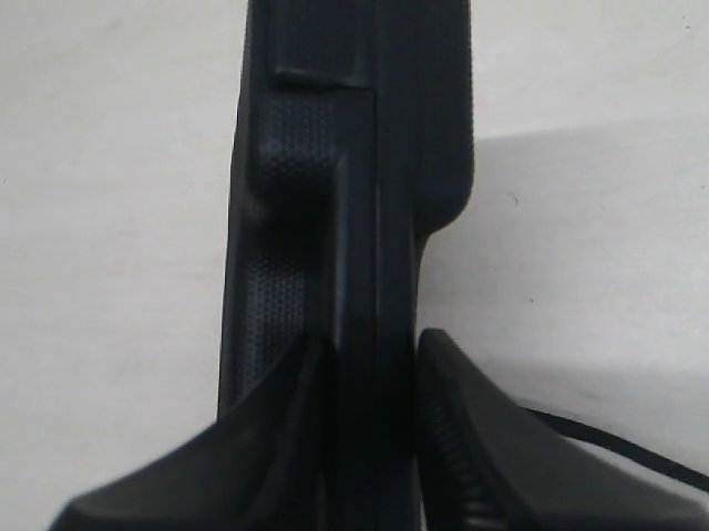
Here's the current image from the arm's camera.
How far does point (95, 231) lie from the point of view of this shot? around 38.5 centimetres
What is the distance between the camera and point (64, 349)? around 37.7 centimetres
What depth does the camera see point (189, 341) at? around 33.8 centimetres
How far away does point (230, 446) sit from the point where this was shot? around 7.0 centimetres
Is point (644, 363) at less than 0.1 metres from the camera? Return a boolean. false
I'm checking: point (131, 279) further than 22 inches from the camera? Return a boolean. false
